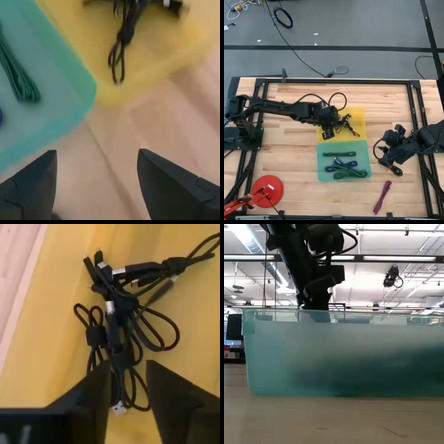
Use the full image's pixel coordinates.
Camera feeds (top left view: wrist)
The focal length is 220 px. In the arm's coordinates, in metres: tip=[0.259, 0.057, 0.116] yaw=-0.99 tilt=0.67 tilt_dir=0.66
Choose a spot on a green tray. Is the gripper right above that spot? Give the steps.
Green tray: at (66, 99)
Going straight down, the gripper lands at: (95, 176)
Gap right in the image ≈ -0.033 m
Gap up in the image ≈ 0.088 m
Image right, in the arm's axes = (cos(yaw), sin(yaw)) = (cos(-0.99), sin(-0.99)) = (0.549, -0.836)
Image up, in the arm's axes = (-sin(yaw), cos(yaw)) = (0.836, 0.549)
Move = gap right × image right + gap up × image up = -0.033 × (0.549, -0.836) + 0.088 × (0.836, 0.549) = (0.055, 0.076) m
Goal = tip + move = (0.259, 0.057) + (0.055, 0.076) = (0.314, 0.133) m
Length of the move = √(0.055² + 0.076²) = 0.094 m
Lined up (within 0.02 m)? 0.094 ≥ 0.02, so no
